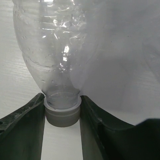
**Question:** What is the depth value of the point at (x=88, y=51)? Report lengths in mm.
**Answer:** 135 mm

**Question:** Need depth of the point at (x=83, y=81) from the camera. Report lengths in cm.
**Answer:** 14.9 cm

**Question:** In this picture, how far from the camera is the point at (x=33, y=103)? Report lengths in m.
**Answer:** 0.111 m

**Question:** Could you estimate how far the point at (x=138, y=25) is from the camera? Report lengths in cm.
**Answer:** 12.8 cm

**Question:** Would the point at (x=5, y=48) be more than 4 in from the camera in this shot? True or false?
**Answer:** true

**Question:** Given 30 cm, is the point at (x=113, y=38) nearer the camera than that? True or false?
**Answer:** true

